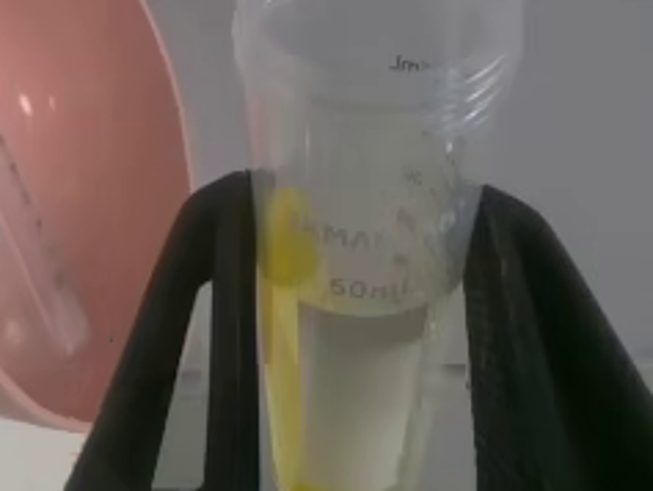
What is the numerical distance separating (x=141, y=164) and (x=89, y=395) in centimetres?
9.2

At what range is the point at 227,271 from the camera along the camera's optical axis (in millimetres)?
110

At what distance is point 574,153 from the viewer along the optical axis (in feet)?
1.168

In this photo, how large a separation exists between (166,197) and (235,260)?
0.210 m

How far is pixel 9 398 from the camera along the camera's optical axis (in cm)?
21.2

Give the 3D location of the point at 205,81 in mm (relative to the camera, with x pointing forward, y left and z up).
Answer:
(357, 49, 66)

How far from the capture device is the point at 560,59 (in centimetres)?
33.4

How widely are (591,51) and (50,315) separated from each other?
21.3 cm

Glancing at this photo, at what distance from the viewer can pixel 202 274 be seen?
0.110m

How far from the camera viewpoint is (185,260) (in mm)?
111

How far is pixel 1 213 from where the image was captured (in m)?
0.288

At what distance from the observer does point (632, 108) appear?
0.342 m

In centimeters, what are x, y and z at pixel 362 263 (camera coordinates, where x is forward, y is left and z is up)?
(11.6, -0.4, -0.2)
